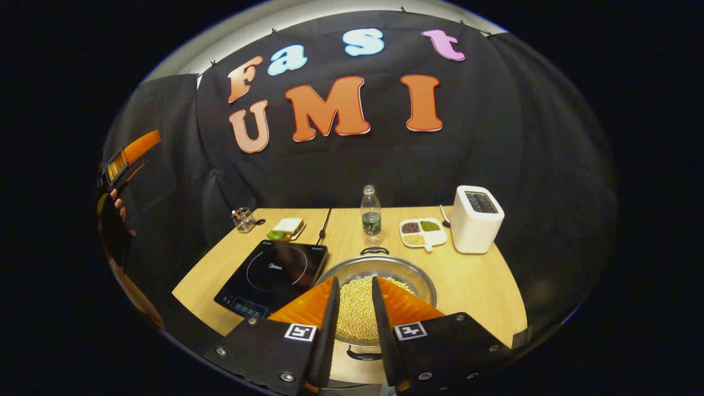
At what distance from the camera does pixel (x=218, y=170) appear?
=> Approximately 86.7 cm.
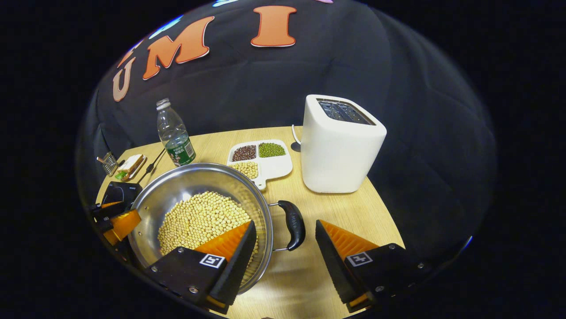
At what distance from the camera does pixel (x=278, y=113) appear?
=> Approximately 55.4 cm.
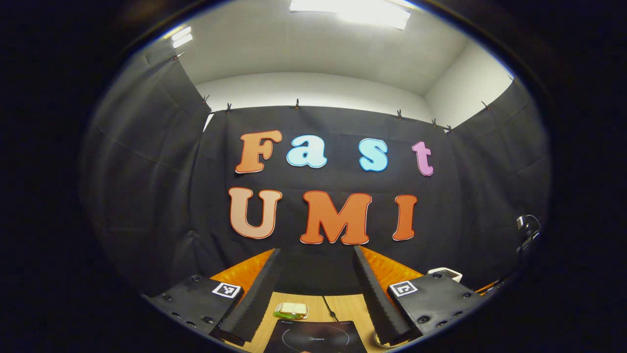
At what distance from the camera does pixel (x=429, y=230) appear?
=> Approximately 70.0 cm.
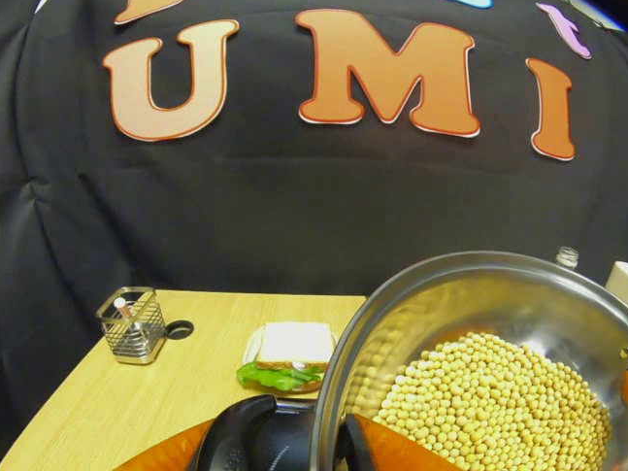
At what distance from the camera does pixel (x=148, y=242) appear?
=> Approximately 66.6 cm.
